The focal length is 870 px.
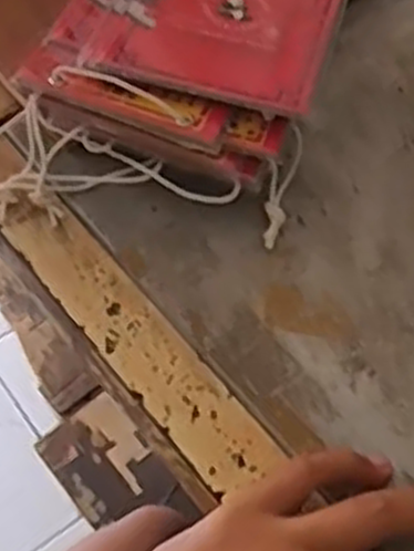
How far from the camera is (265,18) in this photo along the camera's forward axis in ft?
1.465

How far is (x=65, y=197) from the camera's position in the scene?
0.439 metres

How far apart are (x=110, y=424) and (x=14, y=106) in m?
0.929

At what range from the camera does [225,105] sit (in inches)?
16.50

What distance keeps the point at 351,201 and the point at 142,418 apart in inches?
6.13

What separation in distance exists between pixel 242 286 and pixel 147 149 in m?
0.082

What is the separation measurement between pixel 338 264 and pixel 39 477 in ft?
3.219

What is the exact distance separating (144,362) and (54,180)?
0.105m

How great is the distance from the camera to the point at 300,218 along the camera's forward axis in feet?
1.451

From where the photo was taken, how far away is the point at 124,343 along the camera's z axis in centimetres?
40.7

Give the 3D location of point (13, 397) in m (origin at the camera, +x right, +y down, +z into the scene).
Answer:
(-0.294, 0.182, 1.360)

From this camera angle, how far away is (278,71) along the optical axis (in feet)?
1.376

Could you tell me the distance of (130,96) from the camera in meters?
0.419

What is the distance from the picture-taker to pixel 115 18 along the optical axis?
0.446 m

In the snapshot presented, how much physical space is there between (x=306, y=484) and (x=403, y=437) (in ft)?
0.183

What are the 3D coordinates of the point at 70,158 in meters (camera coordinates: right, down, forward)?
(-0.071, -0.061, 0.449)

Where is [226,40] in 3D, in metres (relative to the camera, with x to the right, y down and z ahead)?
(0.010, -0.121, 0.438)

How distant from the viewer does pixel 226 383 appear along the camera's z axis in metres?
0.401
